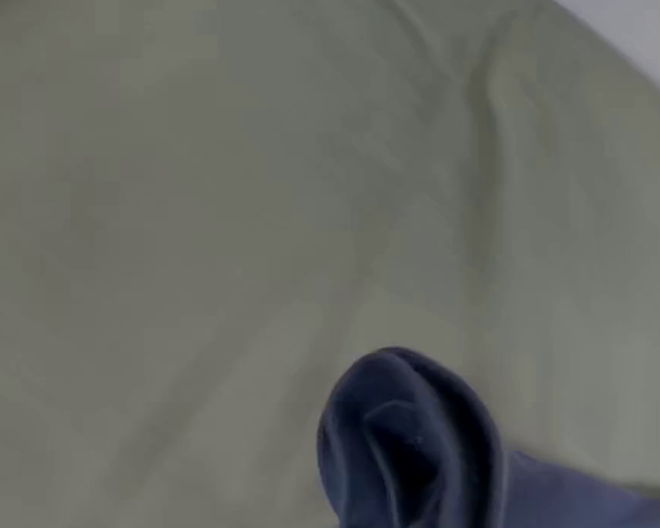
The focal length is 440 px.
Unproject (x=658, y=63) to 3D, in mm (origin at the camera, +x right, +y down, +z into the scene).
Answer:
(712, -517, 757)

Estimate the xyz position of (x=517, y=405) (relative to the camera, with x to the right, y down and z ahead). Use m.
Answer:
(0.083, 0.062, 0.174)

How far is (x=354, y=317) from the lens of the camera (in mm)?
177

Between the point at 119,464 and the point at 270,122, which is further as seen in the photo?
the point at 270,122

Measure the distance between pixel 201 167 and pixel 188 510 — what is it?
143 mm

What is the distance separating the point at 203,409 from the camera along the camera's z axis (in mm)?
140

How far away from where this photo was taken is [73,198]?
17.0 cm

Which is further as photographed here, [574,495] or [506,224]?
[506,224]

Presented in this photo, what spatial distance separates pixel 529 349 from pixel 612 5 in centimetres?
94.9

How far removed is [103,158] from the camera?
0.606 feet

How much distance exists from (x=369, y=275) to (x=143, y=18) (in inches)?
9.19

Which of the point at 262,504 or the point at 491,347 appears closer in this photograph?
the point at 262,504

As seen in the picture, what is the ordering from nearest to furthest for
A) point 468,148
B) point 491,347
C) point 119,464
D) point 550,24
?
1. point 119,464
2. point 491,347
3. point 468,148
4. point 550,24

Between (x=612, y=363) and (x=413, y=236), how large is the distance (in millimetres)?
137

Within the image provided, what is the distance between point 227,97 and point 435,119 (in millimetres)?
133

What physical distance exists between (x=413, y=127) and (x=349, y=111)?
4.2 centimetres

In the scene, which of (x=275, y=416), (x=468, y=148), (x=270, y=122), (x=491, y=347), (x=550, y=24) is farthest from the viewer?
(x=550, y=24)

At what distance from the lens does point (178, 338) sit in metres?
0.15

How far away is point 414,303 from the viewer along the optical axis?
189 millimetres

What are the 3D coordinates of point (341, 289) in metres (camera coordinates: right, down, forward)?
(0.005, 0.011, 0.182)

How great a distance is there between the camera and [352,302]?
18.0 centimetres

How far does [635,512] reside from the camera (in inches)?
6.17

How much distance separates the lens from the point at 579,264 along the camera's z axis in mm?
247
